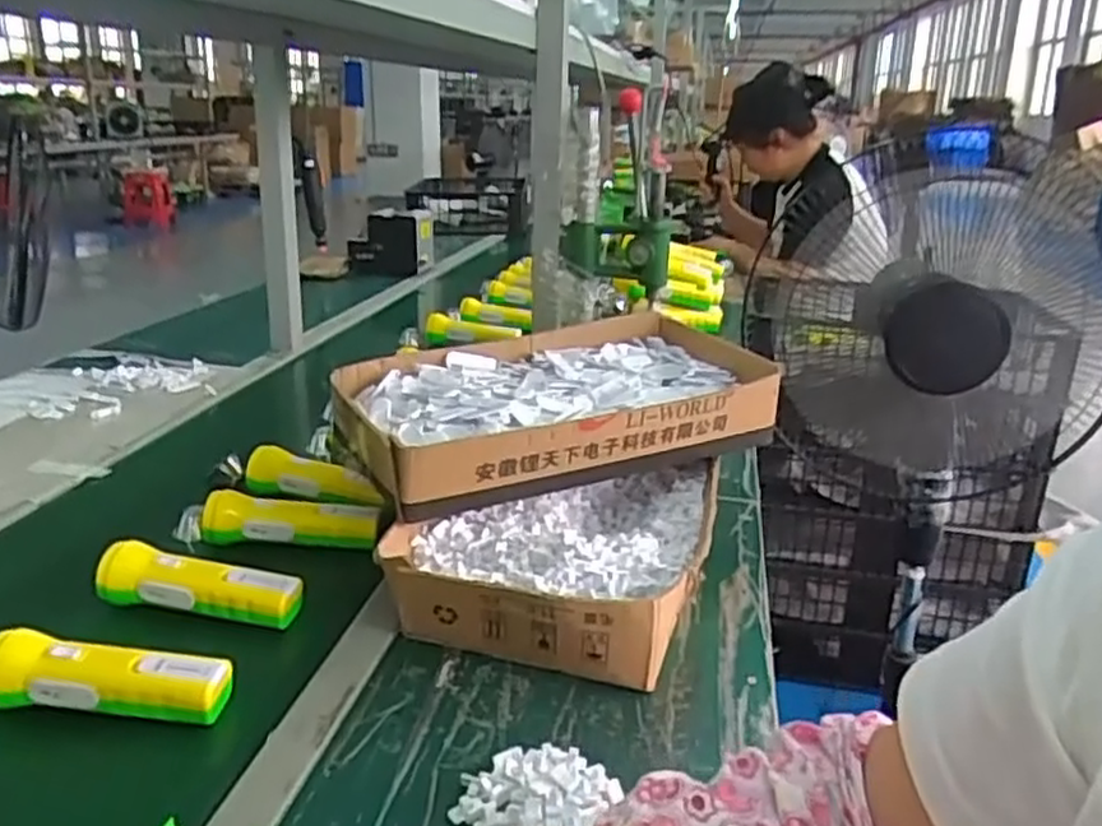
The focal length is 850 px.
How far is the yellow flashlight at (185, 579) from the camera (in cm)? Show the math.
Endpoints: (96, 568), (303, 600)
Real size ≈ 17.6 cm
Size in pixels = √((303 − 96)² + (600 − 568)²) = 209 px
Distance = focal length × real size ÷ size in pixels = 850 × 17.6 ÷ 209 = 71.6 cm
